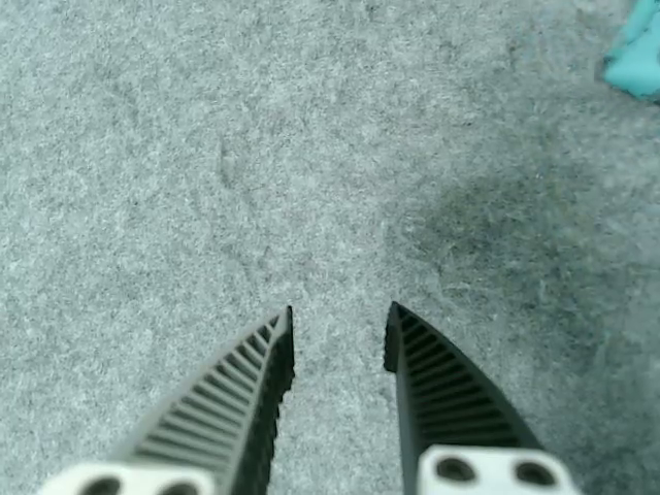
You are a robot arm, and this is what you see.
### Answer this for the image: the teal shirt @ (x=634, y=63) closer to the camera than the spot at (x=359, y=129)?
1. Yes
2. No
1

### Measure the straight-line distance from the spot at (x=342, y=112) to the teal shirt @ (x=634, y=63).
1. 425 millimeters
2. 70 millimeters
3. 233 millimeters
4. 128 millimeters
4

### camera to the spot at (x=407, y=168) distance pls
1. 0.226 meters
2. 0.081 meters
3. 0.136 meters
1

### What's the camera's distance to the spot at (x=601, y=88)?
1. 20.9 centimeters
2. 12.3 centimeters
1

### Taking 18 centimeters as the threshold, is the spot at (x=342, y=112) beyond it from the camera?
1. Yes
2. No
1

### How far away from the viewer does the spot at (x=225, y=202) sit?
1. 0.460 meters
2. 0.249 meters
2

